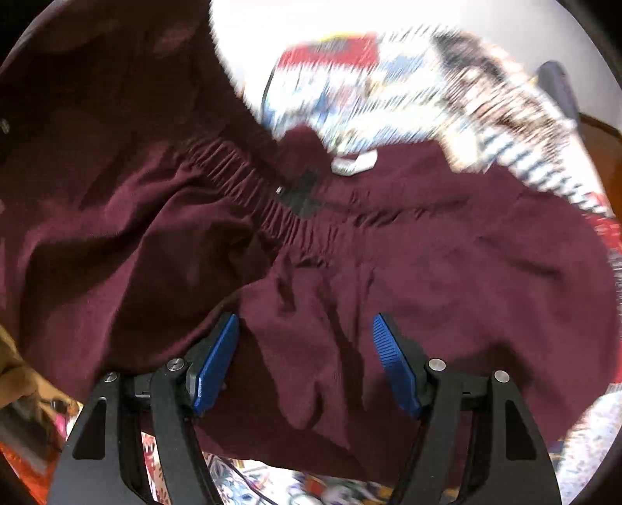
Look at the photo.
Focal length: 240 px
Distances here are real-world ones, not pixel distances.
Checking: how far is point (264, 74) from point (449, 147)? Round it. They're about 53 centimeters apart.
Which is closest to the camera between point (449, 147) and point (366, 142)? Point (449, 147) is nearer the lens.
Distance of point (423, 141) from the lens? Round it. It's roughly 24 centimeters from the lens.
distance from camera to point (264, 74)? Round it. Close to 50 centimeters.
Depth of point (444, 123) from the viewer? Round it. Around 24 centimeters.
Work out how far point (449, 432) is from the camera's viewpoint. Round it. The depth is 4 centimeters.
